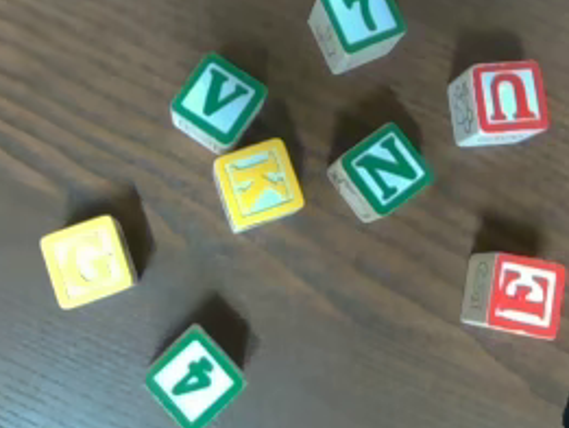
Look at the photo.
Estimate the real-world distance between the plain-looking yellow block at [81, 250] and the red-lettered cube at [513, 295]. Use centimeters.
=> 17.3 cm
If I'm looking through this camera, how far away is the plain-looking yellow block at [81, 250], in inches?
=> 11.1 in
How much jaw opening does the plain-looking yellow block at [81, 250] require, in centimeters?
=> 3.2 cm
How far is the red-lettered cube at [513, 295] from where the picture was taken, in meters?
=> 0.283 m
